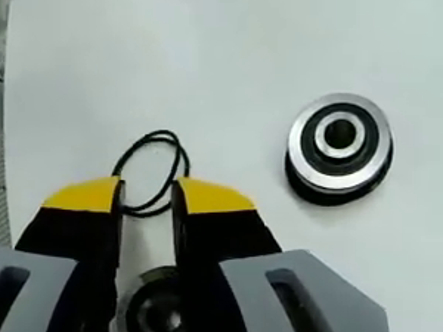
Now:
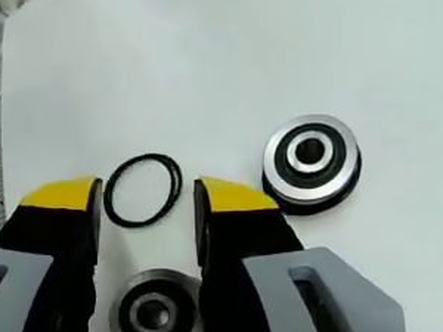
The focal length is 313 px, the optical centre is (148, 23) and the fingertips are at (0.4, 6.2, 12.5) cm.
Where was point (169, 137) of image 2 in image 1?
[181, 119]
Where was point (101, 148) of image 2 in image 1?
[111, 132]
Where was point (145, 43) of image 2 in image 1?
[154, 20]
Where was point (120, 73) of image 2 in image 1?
[128, 51]
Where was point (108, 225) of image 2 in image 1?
[127, 220]
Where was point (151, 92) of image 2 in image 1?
[161, 70]
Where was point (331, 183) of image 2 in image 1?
[362, 170]
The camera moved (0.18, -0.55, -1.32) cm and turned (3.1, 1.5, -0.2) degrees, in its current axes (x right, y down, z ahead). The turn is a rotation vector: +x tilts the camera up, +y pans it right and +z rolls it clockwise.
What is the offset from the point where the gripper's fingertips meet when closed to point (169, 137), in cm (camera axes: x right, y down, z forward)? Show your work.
Match in image 1: (181, 119)
Lens distortion: small
Without the rotation = (181, 119) rotated by (-3.1, -1.5, 0.2) degrees = (173, 138)
Shift in x = 173 - 169 = 4 px, too small to triangulate
Depth: about 17.0 cm
Right of the camera: about 1.2 cm
Down from the camera: about 6.5 cm
From the fingertips = (right, down, depth) - fingertips = (1.2, 6.5, 17.0) - (0.4, 6.2, 12.5) = (0.8, 0.3, 4.5) cm
If I closed now, would that point be between the fingertips? no
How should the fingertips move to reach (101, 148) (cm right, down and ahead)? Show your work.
Match in image 1: (111, 132)
Lens distortion: small
Without the rotation = (111, 132) rotated by (-3.1, -1.5, 0.2) degrees = (101, 152)
Shift in y = 152 - 148 = 4 px, too small to triangulate
Depth: about 18.4 cm
Right of the camera: about -3.0 cm
Down from the camera: about 7.8 cm
From the fingertips = (right, down, depth) - fingertips = (-3.0, 7.8, 18.4) - (0.4, 6.2, 12.5) = (-3.4, 1.6, 5.9) cm
If I closed now, would that point be between the fingertips? no
